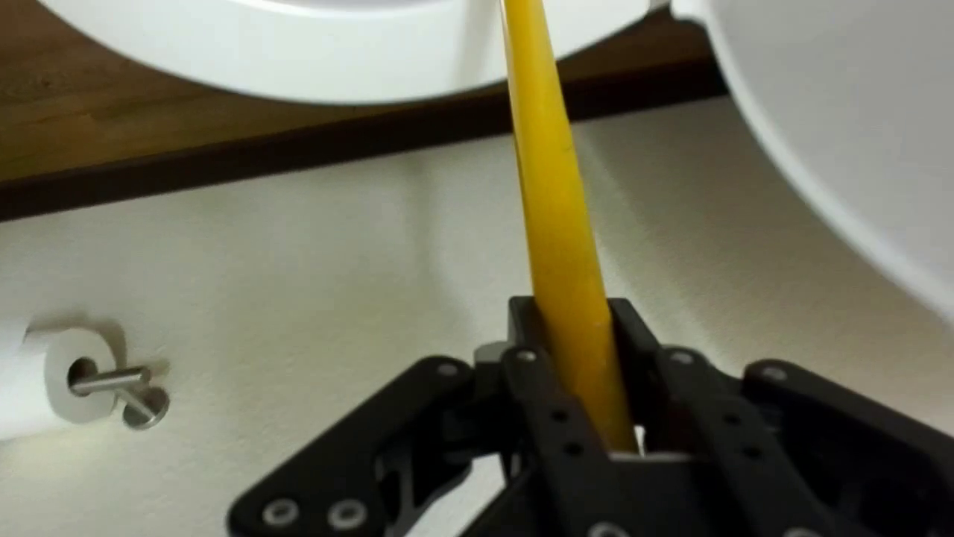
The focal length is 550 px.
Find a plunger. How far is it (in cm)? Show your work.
Position in the image: (560, 246)
Edge pixels: (526, 235), (589, 221)
Apparent span = √((589 − 526)² + (235 − 221)²) = 65 px
Real span ≈ 2.0 cm
Distance from the camera = focal length × real span / apparent span = 550 × 2.0 / 65 = 16.9 cm
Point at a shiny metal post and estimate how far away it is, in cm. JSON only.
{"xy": [112, 380], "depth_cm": 56.4}
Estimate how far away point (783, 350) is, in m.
0.590
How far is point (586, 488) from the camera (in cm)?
7.8
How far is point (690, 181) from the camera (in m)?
0.759
